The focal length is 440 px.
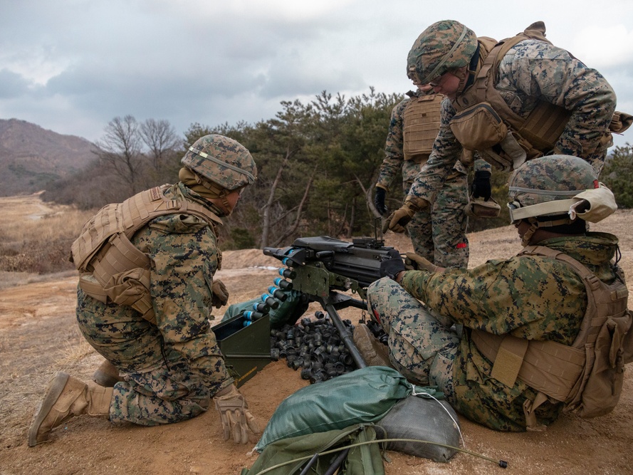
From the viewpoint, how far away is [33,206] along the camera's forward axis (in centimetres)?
3710

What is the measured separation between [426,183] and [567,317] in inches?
90.4

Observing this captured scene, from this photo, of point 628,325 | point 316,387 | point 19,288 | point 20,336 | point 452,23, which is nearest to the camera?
point 628,325

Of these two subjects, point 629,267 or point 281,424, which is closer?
point 281,424

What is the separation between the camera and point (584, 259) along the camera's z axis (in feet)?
7.29

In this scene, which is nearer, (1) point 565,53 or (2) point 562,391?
(2) point 562,391

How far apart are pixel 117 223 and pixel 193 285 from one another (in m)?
0.63

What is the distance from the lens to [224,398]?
8.44 feet

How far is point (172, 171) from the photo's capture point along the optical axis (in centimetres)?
2349

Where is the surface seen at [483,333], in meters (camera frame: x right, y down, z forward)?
(0.95, 0.55, 2.51)

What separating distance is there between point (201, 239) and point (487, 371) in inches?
72.5

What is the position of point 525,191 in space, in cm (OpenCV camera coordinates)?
(112, -24, 235)

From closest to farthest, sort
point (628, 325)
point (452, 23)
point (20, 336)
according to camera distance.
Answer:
point (628, 325) → point (452, 23) → point (20, 336)

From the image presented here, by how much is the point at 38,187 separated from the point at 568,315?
6749cm

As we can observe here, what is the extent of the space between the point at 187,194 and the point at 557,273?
223cm

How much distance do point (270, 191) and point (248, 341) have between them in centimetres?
1508

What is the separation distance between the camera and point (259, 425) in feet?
9.29

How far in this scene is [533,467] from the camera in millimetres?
2183

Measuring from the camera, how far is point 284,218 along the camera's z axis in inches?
736

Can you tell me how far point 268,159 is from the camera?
18.7 m

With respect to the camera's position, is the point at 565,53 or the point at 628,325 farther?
the point at 565,53

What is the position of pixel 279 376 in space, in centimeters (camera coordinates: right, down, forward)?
(-30, 113, 357)

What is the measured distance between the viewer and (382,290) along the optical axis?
3110 mm
